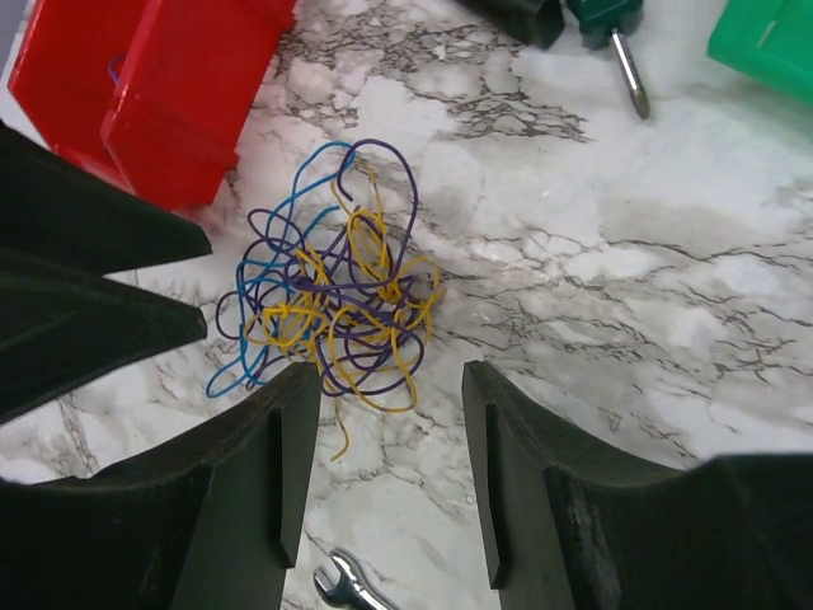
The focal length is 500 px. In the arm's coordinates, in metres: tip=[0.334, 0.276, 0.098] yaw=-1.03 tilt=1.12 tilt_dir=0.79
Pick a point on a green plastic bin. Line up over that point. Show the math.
Green plastic bin: pixel (764, 37)
Going straight down, the gripper lands at: (481, 382)
Offset right in the image ≈ 0.111 m
Offset up in the image ≈ 0.101 m
Image right, in the arm's axes = (cos(yaw), sin(yaw)) = (cos(-1.03), sin(-1.03)) = (0.515, -0.857)
Image up, in the arm's axes = (-sin(yaw), cos(yaw)) = (0.857, 0.515)
Move = offset right * image right + offset up * image up = 0.111 * (0.515, -0.857) + 0.101 * (0.857, 0.515) = (0.144, -0.043) m
New position = tip + move = (0.334, 0.276) + (0.144, -0.043) = (0.478, 0.233) m
Length of the move = sqrt(0.144^2 + (-0.043)^2) = 0.150 m
Lined up before the move (within 0.02 m)? 0.150 >= 0.02, so no
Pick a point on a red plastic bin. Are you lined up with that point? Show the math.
Red plastic bin: pixel (156, 130)
Going straight down, the gripper lands at: (481, 382)
Offset right in the image ≈ -0.149 m
Offset up in the image ≈ 0.132 m
Image right, in the arm's axes = (cos(yaw), sin(yaw)) = (cos(-1.03), sin(-1.03)) = (0.515, -0.857)
Image up, in the arm's axes = (-sin(yaw), cos(yaw)) = (0.857, 0.515)
Move = offset right * image right + offset up * image up = -0.149 * (0.515, -0.857) + 0.132 * (0.857, 0.515) = (0.036, 0.196) m
New position = tip + move = (0.334, 0.276) + (0.036, 0.196) = (0.370, 0.472) m
Length of the move = sqrt(0.036^2 + 0.196^2) = 0.199 m
Lined up (within 0.02 m)? 0.199 >= 0.02, so no
